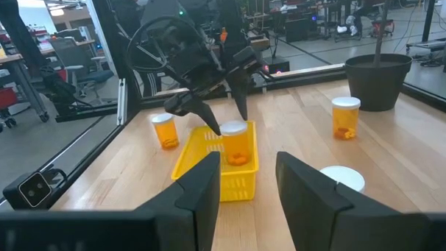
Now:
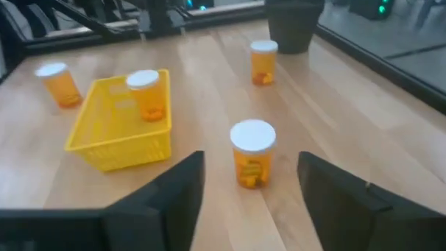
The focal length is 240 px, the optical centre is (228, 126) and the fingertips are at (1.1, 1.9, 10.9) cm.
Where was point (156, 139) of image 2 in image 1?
[244, 178]
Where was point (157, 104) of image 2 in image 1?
[243, 150]
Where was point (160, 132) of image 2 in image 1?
[249, 171]
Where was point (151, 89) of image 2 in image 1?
[240, 136]
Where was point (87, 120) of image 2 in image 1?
[186, 158]
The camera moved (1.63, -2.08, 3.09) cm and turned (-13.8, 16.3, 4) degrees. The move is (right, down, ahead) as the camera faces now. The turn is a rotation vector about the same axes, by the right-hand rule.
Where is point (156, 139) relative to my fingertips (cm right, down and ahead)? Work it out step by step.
Match in image 1: (244, 178)
Lens distortion: small
Corrected for the turn = (244, 178) rotated by (13.8, -16.3, -4) degrees = (177, 121)
Parallax in x = 177 - 156 = 21 px
Pixels from centre = 177 - 228 = -51 px
Depth = (focal length × move right - pixels from centre × move ahead) / parallax = (240 × 1.63 - (-51) × 3.09) / 21 = (391.2 - (-157.59)) / 21 = 548.79 / 21 = 26.1 cm
Right of the camera = (x - centre x) × depth / focal length = (156 - 228) × 26.1 / 240 = -7.8 cm
Down from the camera = (y - centre y) × depth / focal length = (139 - 126) × 26.1 / 240 = 1.4 cm
From the fingertips = (right, down, depth) - fingertips = (-7.8, 1.4, 26.1) - (1.1, 1.9, 10.9) = (-8.9, -0.5, 15.2) cm
If I closed now, would that point be between the fingertips? no
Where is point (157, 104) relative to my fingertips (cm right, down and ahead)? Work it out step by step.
Match in image 1: (243, 150)
Lens distortion: small
Corrected for the turn = (243, 150) rotated by (13.8, -16.3, -4) degrees = (173, 93)
Parallax in x = 173 - 157 = 16 px
Pixels from centre = 173 - 228 = -55 px
Depth = (focal length × move right - pixels from centre × move ahead) / parallax = (240 × 1.63 - (-55) × 3.09) / 16 = (391.2 - (-169.95)) / 16 = 561.15 / 16 = 35.1 cm
Right of the camera = (x - centre x) × depth / focal length = (157 - 228) × 35.1 / 240 = -10.4 cm
Down from the camera = (y - centre y) × depth / focal length = (104 - 126) × 35.1 / 240 = -3.2 cm
From the fingertips = (right, down, depth) - fingertips = (-10.4, -3.2, 35.1) - (1.1, 1.9, 10.9) = (-11.5, -5.1, 24.2) cm
If I closed now, would that point be between the fingertips? no
